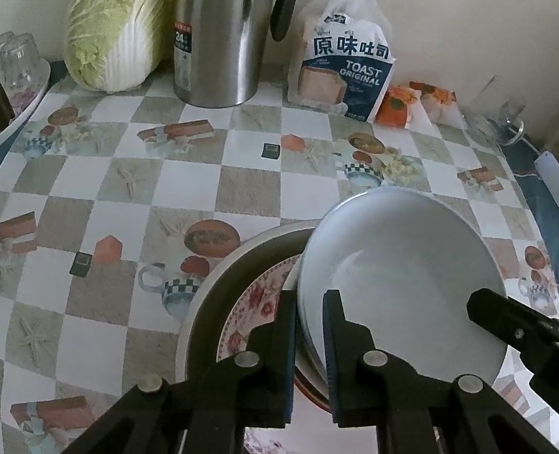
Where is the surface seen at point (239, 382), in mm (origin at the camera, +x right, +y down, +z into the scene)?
(-11, 40, 73)

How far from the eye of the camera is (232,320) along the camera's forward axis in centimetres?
19.9

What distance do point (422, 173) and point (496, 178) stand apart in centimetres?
17.0

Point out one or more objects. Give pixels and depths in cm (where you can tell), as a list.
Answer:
- floral plate [256, 307]: 21.7 cm
- toast bag [348, 55]: 33.5 cm
- cabbage [115, 19]: 26.5 cm
- steel thermos jug [226, 8]: 28.8 cm
- metal basin [206, 303]: 19.8 cm
- glass mug [495, 115]

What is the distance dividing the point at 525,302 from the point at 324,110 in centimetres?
39.1

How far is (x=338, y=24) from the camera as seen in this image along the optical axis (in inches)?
12.08

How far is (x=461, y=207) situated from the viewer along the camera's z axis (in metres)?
0.372

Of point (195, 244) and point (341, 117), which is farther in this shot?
point (341, 117)

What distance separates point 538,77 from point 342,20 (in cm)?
48.5

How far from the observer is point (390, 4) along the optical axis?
367 millimetres

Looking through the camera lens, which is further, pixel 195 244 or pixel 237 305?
pixel 195 244

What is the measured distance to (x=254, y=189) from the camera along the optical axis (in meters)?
0.330

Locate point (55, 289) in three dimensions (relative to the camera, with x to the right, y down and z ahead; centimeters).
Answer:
(-21.4, 6.0, 23.5)

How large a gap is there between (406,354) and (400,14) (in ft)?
1.585

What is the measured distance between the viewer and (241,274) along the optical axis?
0.709 ft

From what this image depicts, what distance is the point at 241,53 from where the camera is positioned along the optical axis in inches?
13.53

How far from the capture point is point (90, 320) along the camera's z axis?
230 millimetres

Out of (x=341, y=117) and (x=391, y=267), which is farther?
(x=341, y=117)
